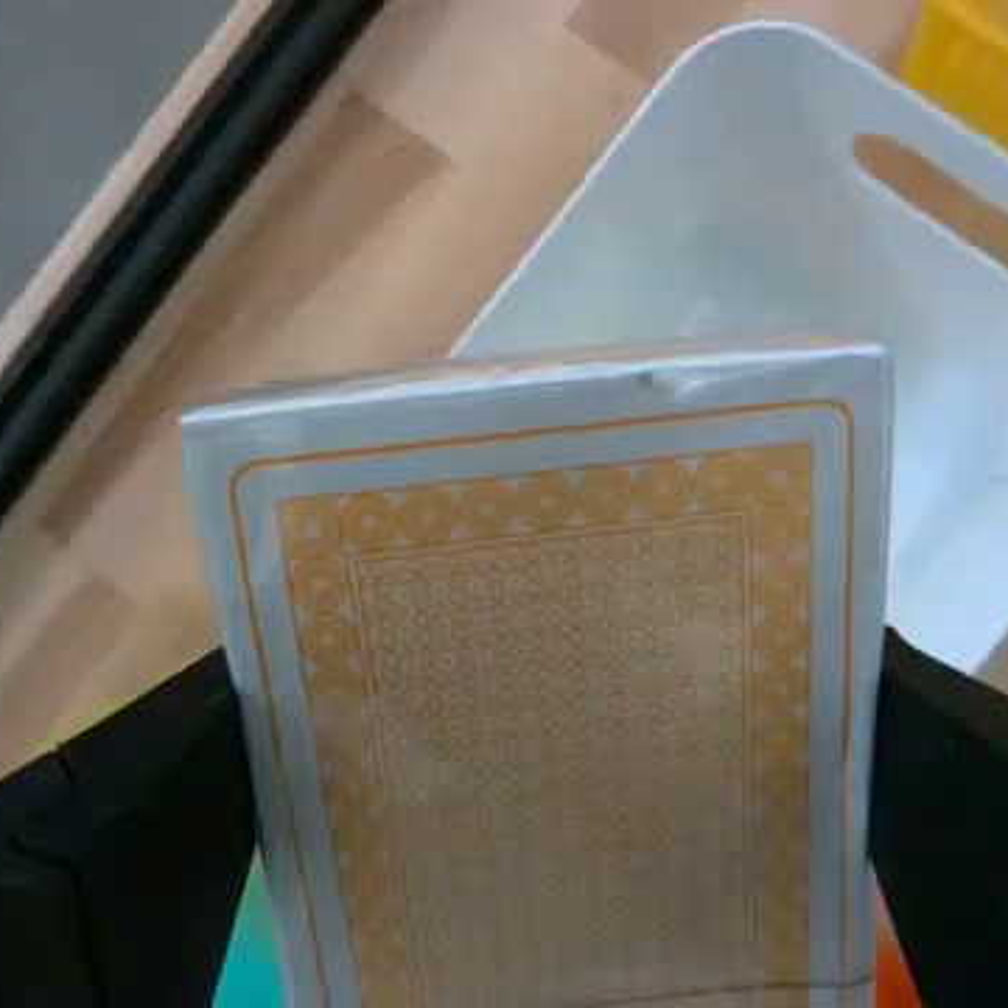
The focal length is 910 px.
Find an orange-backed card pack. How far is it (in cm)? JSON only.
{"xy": [567, 698], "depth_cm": 8.8}
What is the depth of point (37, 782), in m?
0.070
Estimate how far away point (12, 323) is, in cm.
28.8
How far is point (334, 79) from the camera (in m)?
0.293
